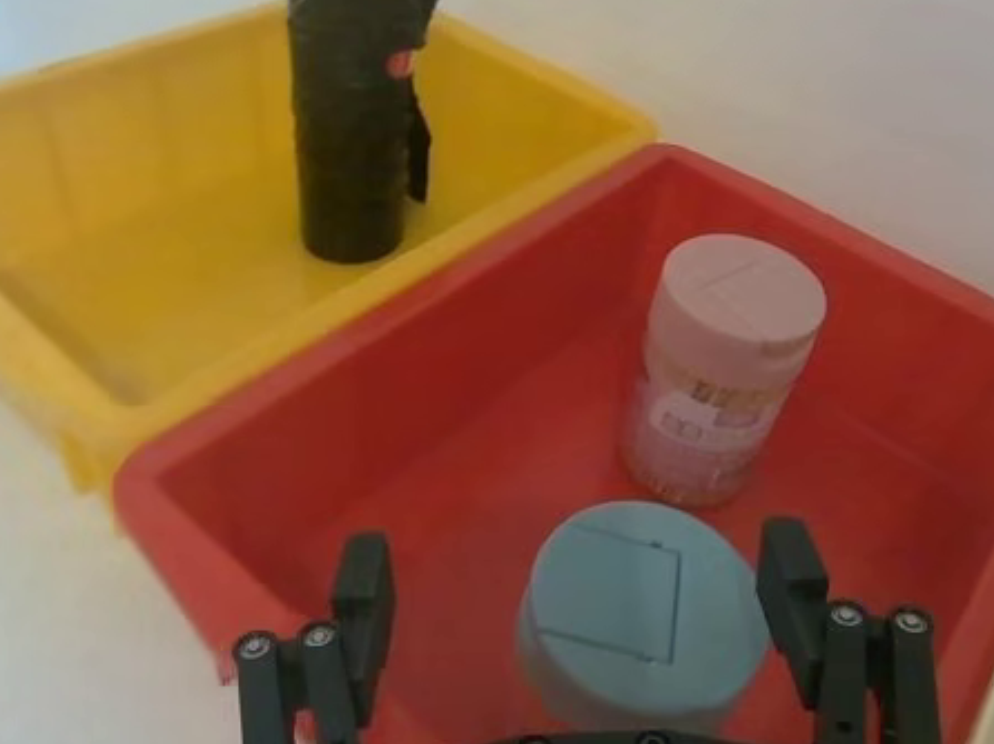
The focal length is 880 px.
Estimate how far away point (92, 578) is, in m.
0.254
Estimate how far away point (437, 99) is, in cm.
39.9
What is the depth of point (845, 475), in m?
0.315
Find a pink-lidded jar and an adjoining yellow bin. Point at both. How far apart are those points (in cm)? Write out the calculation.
Pink-lidded jar: at (736, 310), depth ≈ 24.7 cm
Adjoining yellow bin: at (83, 221), depth ≈ 35.2 cm
Offset across the image ≈ 24.4 cm
Depth offset = 35.2 - 24.7 = 10.5 cm
Distance = √(offset across the image² + depth offset²) = √(24.4² + 10.5²) = 26.6 cm
